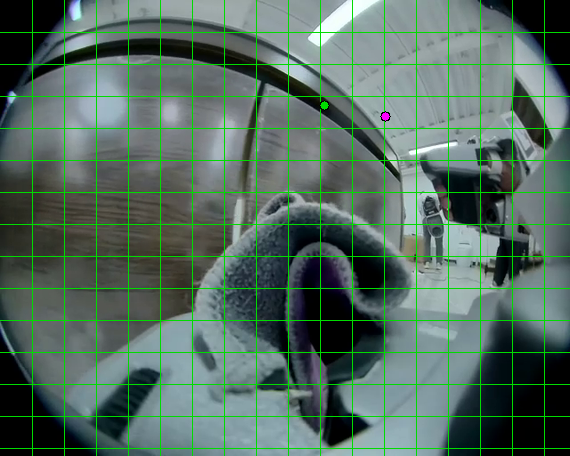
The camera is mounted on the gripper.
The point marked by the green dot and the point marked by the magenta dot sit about 3.3 m from each other.
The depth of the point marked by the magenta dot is 1.9 m.
